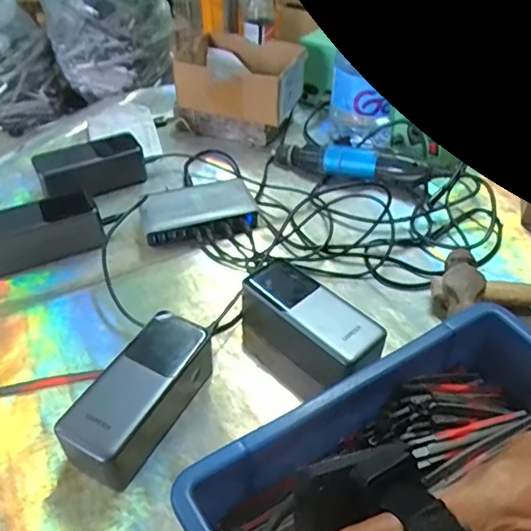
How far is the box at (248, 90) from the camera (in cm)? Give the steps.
Edge pixels: (172, 68), (303, 88)
Real span ~ 18.4 cm
Apparent span = sqrt((303 - 172)**2 + (88 - 68)**2) = 133 px
Focal length ~ 530 px
Distance = focal length * real span / apparent span = 530 * 18.4 / 133 = 73.3 cm
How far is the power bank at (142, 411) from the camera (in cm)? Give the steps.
Edge pixels: (191, 321), (79, 470)
Real span ~ 14.4 cm
Apparent span = sqrt((191 - 79)**2 + (470 - 321)**2) = 186 px
Distance = focal length * real span / apparent span = 530 * 14.4 / 186 = 41.0 cm
